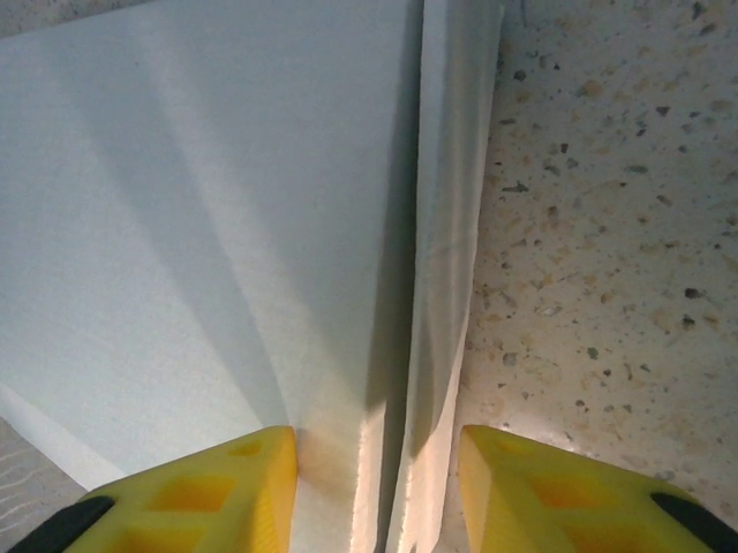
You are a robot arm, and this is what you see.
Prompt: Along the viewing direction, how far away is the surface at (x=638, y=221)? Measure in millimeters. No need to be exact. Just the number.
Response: 84

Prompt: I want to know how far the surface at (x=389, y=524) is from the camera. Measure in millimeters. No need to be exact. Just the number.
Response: 96

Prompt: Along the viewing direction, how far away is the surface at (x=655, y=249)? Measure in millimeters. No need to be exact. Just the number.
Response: 83

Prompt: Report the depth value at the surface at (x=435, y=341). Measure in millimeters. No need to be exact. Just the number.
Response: 85

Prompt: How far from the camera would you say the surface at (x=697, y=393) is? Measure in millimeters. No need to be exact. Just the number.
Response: 83

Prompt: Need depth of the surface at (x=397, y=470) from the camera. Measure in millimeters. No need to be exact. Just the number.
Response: 92

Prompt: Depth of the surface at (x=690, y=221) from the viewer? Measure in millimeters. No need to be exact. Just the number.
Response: 79

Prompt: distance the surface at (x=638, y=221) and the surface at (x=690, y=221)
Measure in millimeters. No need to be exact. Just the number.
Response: 8

